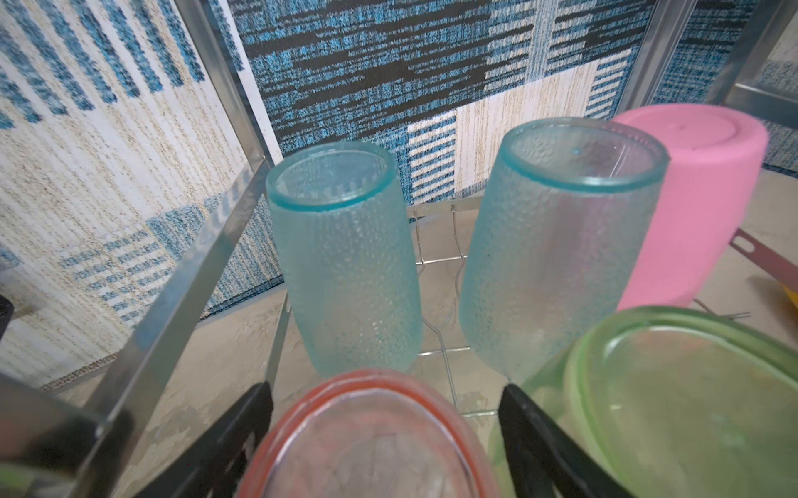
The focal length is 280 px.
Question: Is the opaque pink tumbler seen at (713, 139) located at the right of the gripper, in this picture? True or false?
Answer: true

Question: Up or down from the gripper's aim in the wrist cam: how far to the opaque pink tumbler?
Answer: 2.7 inches up

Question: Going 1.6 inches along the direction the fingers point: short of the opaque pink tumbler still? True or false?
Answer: true

